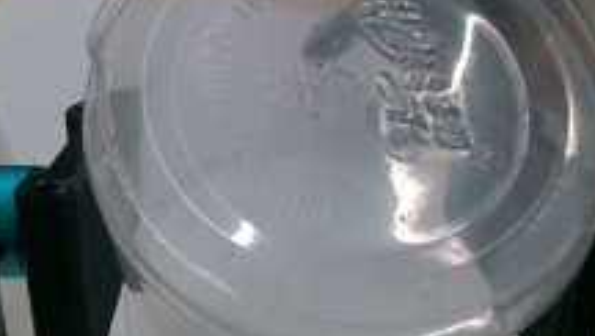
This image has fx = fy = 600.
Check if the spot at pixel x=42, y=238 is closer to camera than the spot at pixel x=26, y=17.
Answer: Yes
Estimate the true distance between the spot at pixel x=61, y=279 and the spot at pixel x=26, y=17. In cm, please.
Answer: 53.9 cm
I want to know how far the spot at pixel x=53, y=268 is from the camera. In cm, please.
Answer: 7.9 cm
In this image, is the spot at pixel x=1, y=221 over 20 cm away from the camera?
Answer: No
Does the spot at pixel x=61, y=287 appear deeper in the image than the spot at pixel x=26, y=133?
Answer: No
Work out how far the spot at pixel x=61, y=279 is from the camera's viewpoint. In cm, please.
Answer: 8.0 cm
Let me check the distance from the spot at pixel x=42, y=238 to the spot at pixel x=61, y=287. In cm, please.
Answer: 0.8 cm
